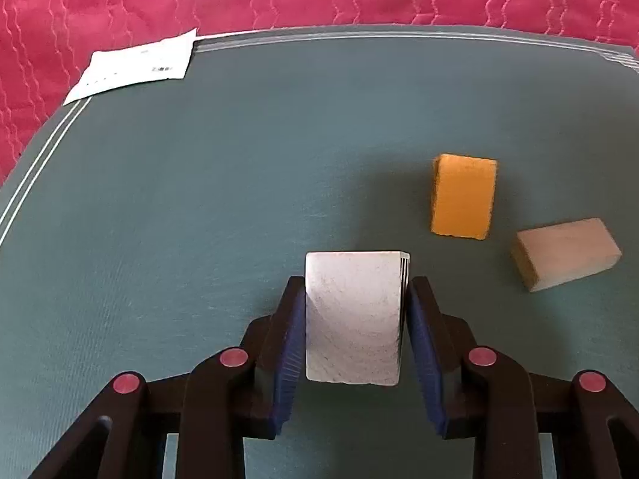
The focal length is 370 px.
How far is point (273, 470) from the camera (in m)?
0.104
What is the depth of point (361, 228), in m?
0.192
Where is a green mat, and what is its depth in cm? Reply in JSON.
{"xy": [179, 225], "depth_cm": 18.9}
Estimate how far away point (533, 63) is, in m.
0.361
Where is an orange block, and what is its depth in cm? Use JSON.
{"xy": [463, 196], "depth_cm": 18.6}
